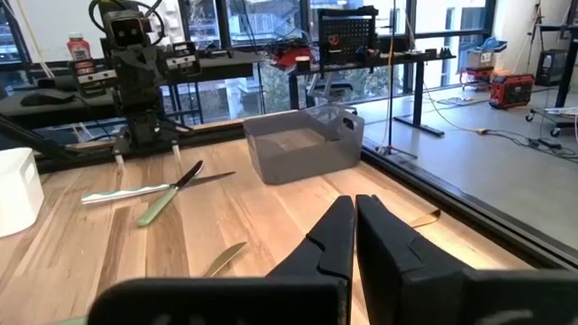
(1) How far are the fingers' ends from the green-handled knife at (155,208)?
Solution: 44.8 cm
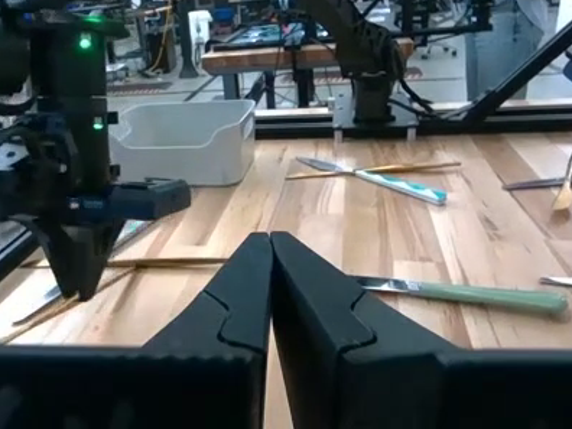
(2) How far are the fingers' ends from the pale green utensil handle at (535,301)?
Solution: 31.3 cm
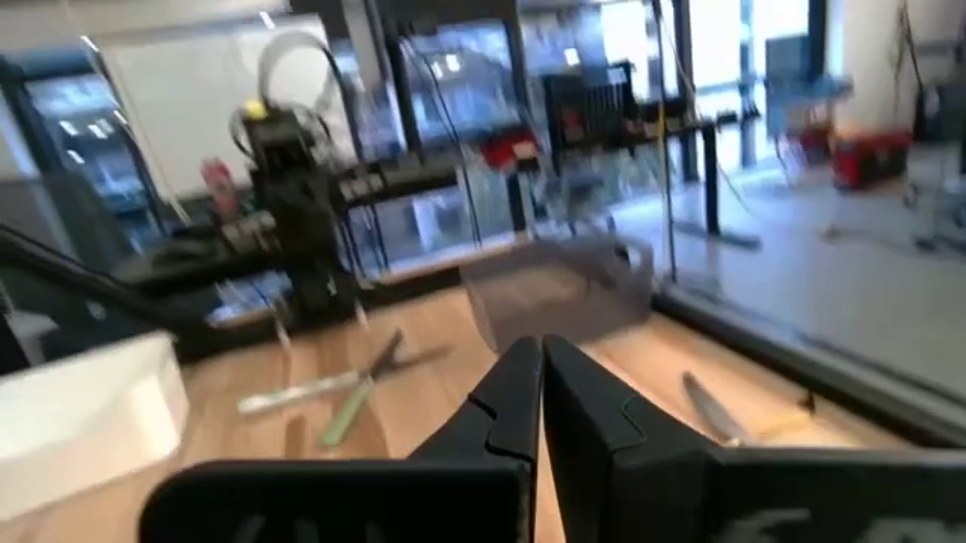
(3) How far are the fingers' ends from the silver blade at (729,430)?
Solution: 31.6 cm
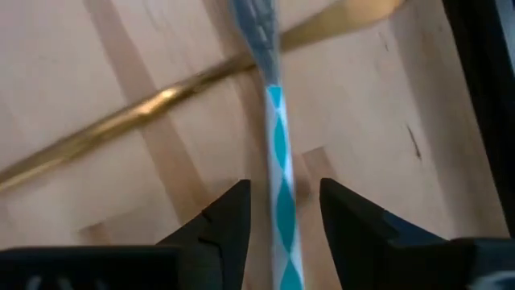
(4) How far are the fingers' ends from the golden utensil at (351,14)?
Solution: 7.8 cm
